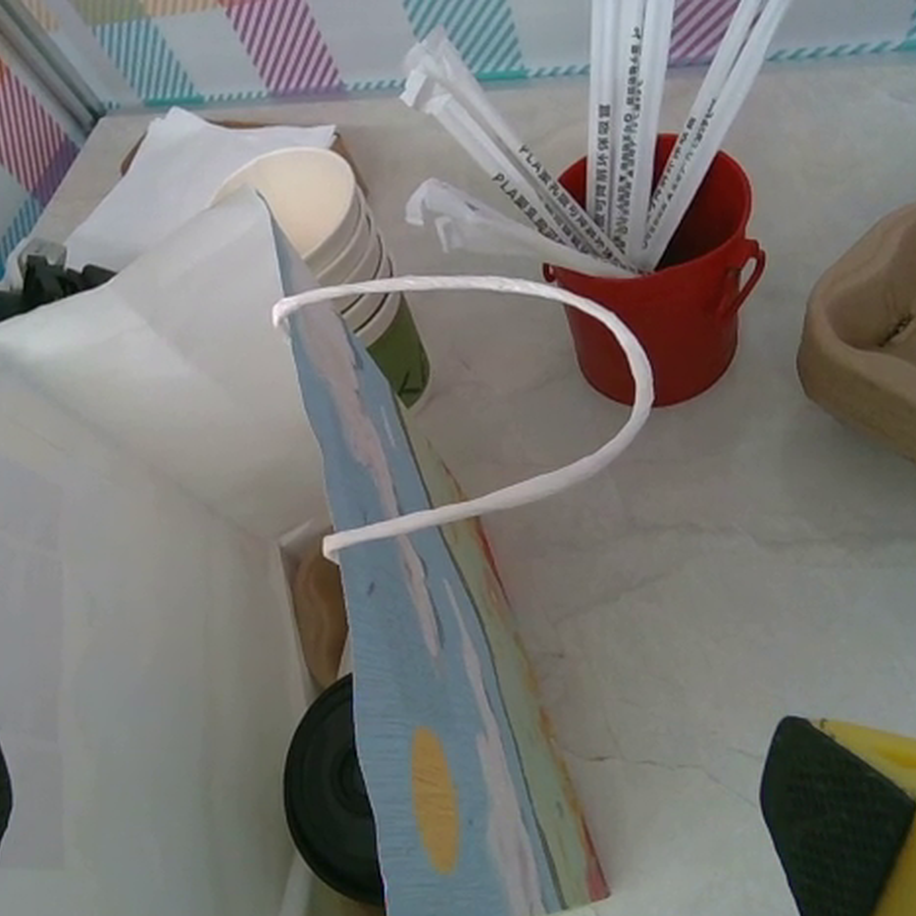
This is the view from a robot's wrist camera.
Q: how far is the brown cup carrier away from the gripper tips
A: 38.4 centimetres
